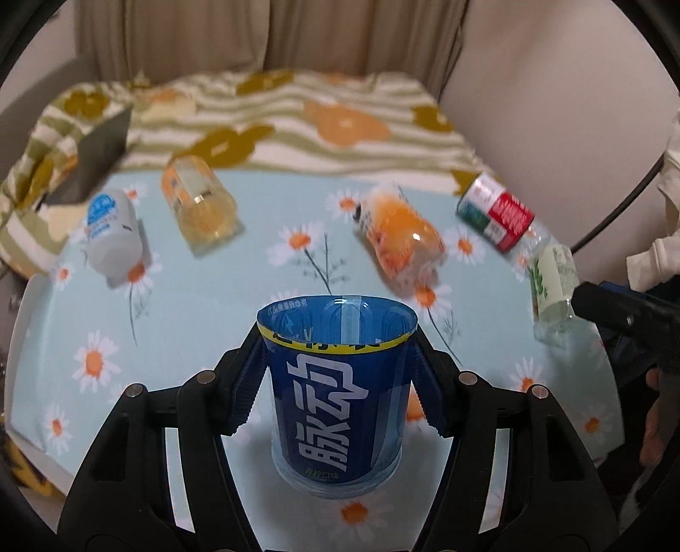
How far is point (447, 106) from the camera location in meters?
1.134

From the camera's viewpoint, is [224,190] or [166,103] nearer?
[224,190]

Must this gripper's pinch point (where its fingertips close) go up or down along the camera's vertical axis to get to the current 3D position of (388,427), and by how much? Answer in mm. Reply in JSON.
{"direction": "down", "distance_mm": 31}

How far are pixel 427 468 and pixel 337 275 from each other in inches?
7.50

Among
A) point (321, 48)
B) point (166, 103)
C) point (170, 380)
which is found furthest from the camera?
point (321, 48)

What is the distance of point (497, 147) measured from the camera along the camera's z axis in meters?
0.829

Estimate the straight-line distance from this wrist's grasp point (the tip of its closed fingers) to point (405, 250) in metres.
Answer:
0.102

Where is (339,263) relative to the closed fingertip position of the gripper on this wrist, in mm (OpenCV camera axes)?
(1, -32, 119)

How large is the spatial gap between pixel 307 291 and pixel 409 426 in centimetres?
14.5

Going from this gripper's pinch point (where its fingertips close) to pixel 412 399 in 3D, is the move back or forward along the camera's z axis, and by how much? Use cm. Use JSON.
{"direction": "forward", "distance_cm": 5.3}

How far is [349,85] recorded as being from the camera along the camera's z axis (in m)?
1.024

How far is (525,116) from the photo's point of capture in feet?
2.124

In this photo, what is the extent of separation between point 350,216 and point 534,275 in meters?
0.246

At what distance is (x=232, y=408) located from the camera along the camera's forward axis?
0.064 m

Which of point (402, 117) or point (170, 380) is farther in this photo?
point (402, 117)

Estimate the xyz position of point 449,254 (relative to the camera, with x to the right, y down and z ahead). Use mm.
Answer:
(126, -6, 278)

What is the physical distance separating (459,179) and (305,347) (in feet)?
1.845

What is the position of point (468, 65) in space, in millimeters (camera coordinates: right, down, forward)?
(628, -937, 885)

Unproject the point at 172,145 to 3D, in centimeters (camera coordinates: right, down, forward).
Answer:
(-51.1, -35.4, 63.3)

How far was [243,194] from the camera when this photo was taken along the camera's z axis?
283 mm

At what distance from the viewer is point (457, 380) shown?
71 mm

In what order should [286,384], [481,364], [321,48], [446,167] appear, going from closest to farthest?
[286,384] → [481,364] → [446,167] → [321,48]

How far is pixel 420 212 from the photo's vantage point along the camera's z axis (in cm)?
30.9

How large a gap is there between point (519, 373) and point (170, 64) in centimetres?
180.1

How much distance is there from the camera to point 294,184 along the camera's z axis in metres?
0.303

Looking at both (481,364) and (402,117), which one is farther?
(402,117)

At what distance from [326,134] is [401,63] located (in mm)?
956
